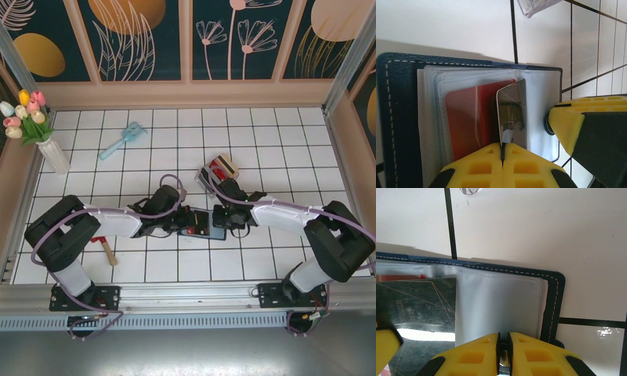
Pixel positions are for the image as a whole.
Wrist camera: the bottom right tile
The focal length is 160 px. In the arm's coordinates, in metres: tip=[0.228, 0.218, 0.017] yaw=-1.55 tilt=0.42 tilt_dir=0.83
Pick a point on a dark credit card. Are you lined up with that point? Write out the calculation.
Dark credit card: at (415, 313)
Where the gripper would land: (504, 340)
Error right in the picture ≈ -0.058 m
Error up in the picture ≈ 0.014 m
Picture right, in the arm's axes = (cos(yaw), sin(yaw)) = (cos(-1.55), sin(-1.55)) = (0.021, -1.000)
Picture up, in the arm's axes = (-sin(yaw), cos(yaw)) = (1.000, 0.021)
Move = error right × picture right + error up × picture up = -0.058 × (0.021, -1.000) + 0.014 × (1.000, 0.021) = (0.013, 0.058) m
New position = tip + move = (0.228, 0.218) + (0.013, 0.058) = (0.241, 0.276) m
Distance to move = √(0.013² + 0.058²) = 0.059 m
Lined up (within 0.02 m)? 0.059 ≥ 0.02, so no
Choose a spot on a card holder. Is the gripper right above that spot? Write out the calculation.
Card holder: at (554, 302)
Where the gripper would land: (504, 340)
Error right in the picture ≈ 0.027 m
Error up in the picture ≈ 0.023 m
Picture right, in the arm's axes = (cos(yaw), sin(yaw)) = (cos(-1.55), sin(-1.55)) = (0.021, -1.000)
Picture up, in the arm's axes = (-sin(yaw), cos(yaw)) = (1.000, 0.021)
Move = error right × picture right + error up × picture up = 0.027 × (0.021, -1.000) + 0.023 × (1.000, 0.021) = (0.024, -0.027) m
New position = tip + move = (0.228, 0.218) + (0.024, -0.027) = (0.252, 0.191) m
Distance to move = √(0.024² + (-0.027)²) = 0.036 m
Lined up (within 0.02 m)? 0.036 ≥ 0.02, so no
